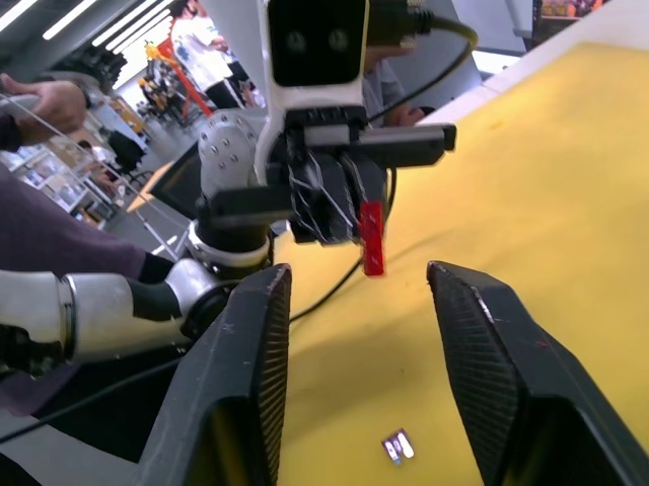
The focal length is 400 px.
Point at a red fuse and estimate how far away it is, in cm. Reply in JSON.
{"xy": [370, 225], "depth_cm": 10.5}
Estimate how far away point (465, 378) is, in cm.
7.7
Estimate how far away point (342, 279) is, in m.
0.436
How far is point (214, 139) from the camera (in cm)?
26.5
